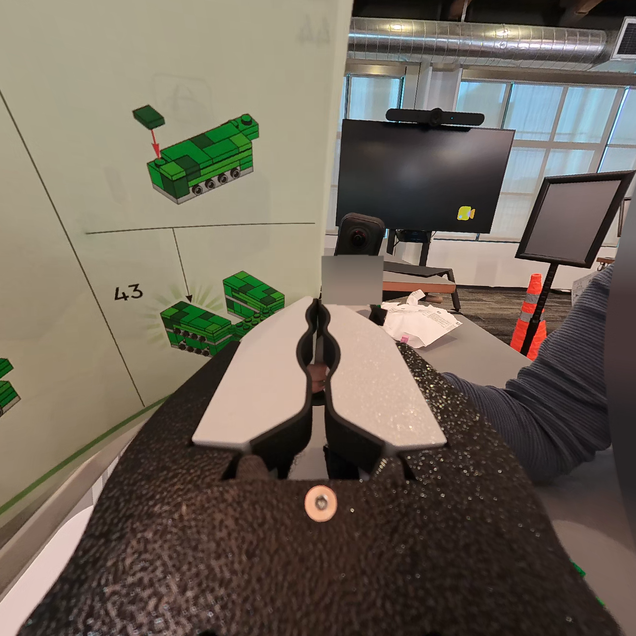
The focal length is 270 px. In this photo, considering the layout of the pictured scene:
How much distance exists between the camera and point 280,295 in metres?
0.14

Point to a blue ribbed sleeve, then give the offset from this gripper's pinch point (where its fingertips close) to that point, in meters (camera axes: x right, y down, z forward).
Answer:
[557, 396], offset (0.270, 0.097, 0.156)

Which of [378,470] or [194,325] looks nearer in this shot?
[378,470]

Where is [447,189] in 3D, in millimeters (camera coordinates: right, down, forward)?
(1326, -1316, 2736)

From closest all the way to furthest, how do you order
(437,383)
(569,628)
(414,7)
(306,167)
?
1. (569,628)
2. (437,383)
3. (306,167)
4. (414,7)

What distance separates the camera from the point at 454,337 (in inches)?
27.81

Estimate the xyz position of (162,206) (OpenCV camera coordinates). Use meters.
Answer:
(-0.061, -0.044, 0.105)

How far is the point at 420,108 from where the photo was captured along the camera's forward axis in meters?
3.37

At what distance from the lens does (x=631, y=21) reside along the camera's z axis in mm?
2589

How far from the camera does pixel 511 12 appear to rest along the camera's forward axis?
3001 millimetres

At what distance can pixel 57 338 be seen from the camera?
99 mm

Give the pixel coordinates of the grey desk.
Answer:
[475,358]

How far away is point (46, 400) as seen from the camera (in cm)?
11.1

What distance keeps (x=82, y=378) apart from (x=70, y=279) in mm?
46

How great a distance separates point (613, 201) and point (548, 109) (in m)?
4.32

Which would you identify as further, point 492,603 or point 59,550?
point 59,550

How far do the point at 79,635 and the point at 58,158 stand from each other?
120 millimetres

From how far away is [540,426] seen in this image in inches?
11.83

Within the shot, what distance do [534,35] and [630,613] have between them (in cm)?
451.8
